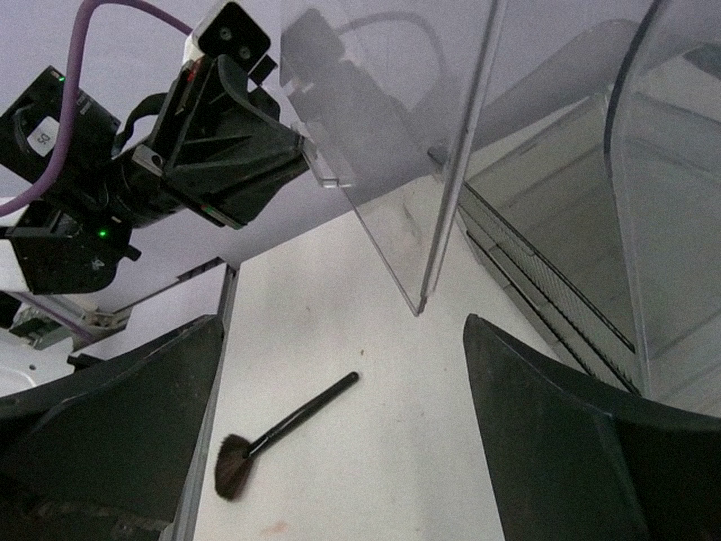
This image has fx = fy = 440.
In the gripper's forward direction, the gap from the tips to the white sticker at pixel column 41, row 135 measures one hundred sixty-two millimetres.
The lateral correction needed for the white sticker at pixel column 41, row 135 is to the left.
